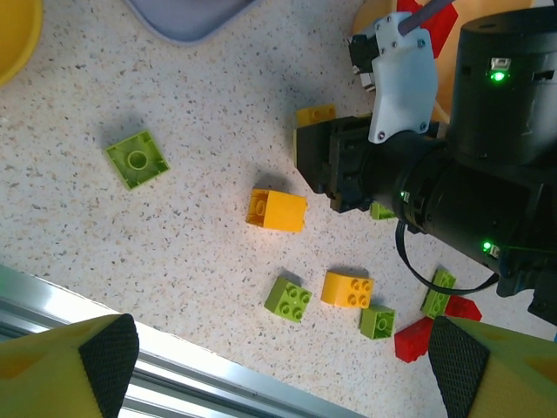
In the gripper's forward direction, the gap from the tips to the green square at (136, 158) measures 0.153 m.
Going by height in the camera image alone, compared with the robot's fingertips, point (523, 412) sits lower.
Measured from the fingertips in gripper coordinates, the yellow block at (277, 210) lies 0.006 m left, 0.056 m down and 0.181 m forward.
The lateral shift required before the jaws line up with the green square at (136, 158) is 0.102 m left.
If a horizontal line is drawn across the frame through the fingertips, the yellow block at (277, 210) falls above it.
